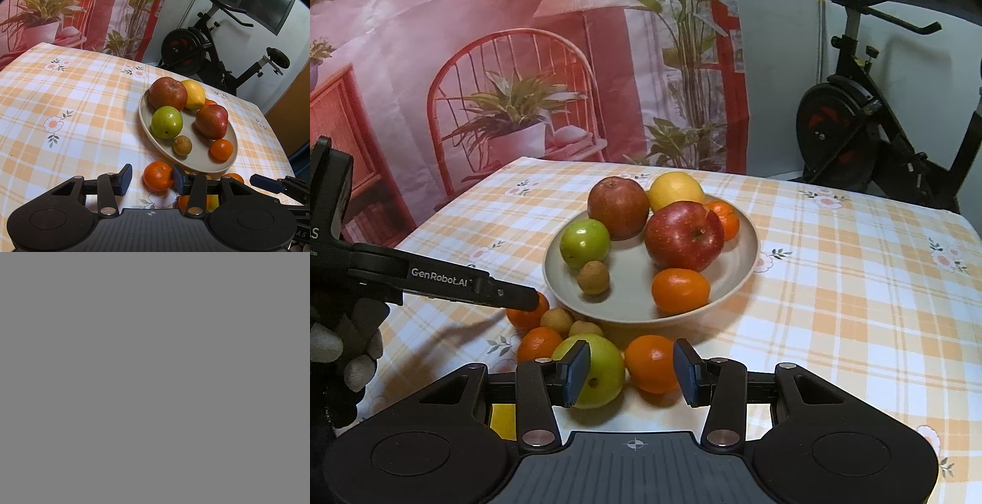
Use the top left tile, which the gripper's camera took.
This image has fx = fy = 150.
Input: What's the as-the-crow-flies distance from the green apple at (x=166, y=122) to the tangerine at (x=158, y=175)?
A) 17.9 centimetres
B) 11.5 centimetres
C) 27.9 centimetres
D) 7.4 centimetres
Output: D) 7.4 centimetres
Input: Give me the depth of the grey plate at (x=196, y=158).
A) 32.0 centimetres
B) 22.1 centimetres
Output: B) 22.1 centimetres
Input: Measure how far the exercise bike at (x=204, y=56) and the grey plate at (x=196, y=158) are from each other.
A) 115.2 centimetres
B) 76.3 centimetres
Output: A) 115.2 centimetres
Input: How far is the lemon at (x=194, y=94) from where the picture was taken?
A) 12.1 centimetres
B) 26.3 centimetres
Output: B) 26.3 centimetres
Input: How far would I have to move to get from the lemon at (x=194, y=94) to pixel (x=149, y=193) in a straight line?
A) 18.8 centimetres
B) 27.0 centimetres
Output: A) 18.8 centimetres
